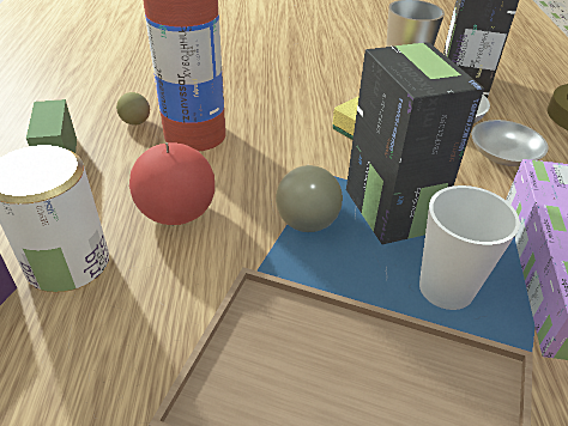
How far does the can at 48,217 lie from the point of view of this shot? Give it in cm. 41.4 cm
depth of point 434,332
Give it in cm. 43.8 cm
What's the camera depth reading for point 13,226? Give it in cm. 41.8 cm
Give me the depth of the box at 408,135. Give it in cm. 44.2 cm
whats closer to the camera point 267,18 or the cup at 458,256 the cup at 458,256
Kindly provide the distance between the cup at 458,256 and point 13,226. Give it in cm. 34.9 cm
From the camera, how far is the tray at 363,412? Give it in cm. 38.6 cm
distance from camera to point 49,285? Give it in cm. 46.1 cm
